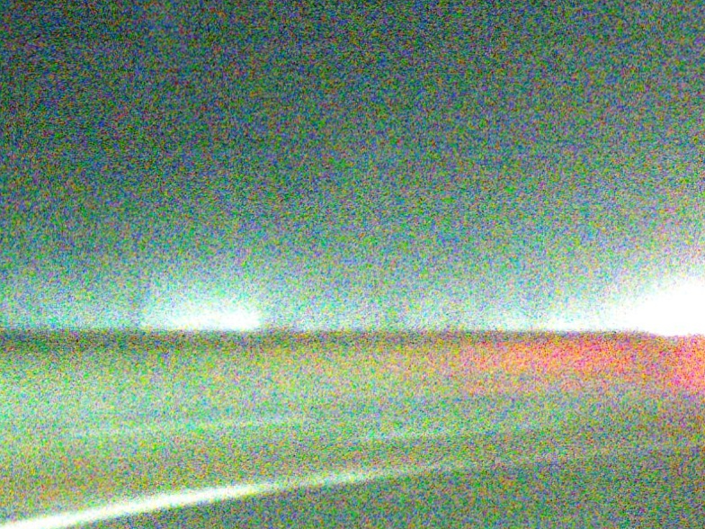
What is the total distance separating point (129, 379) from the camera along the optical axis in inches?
1846

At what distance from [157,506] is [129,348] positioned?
86.0 ft

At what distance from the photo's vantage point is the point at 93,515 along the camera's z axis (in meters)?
19.8

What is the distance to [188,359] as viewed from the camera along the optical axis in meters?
48.5

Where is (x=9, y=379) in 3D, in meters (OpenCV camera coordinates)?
(-4.86, 1.61, 43.64)

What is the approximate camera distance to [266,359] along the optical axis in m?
51.3

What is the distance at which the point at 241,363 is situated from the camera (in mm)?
49938

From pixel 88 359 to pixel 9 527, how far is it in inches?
1079

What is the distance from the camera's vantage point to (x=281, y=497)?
23057 millimetres

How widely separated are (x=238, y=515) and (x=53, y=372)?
2332 centimetres

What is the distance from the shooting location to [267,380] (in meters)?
51.2

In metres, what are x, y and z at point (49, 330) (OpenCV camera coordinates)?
(-4.76, 1.03, 48.39)

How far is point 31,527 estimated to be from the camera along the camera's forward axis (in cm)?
1878

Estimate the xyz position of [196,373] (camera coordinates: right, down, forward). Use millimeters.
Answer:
(-2462, 1705, 48525)

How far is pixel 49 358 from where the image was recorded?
146 ft
